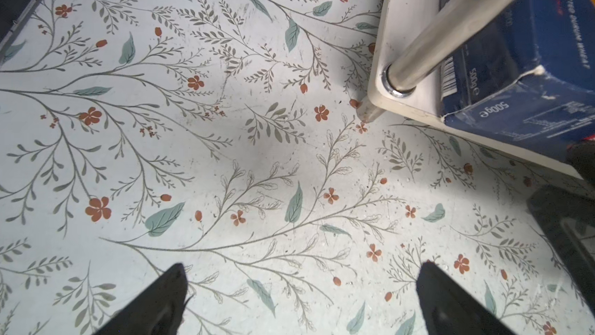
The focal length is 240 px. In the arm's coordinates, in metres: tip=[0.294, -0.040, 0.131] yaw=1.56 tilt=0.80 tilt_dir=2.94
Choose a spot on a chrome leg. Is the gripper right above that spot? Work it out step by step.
Chrome leg: at (456, 30)
Spot straight below the gripper: (276, 246)
Error right in the picture ≈ 0.084 m
Error up in the picture ≈ 0.111 m
Picture right, in the arm's axes = (cos(yaw), sin(yaw)) = (cos(1.56), sin(1.56)) = (0.011, 1.000)
Picture up, in the arm's axes = (-sin(yaw), cos(yaw)) = (-1.000, 0.011)
Move = error right × picture right + error up × picture up = 0.084 × (0.011, 1.000) + 0.111 × (-1.000, 0.011) = (-0.110, 0.085) m
New position = tip + move = (0.294, -0.040) + (-0.110, 0.085) = (0.184, 0.045) m
Length of the move = √((-0.110)² + 0.085²) = 0.139 m
Lined up (within 0.02 m)? 0.139 ≥ 0.02, so no
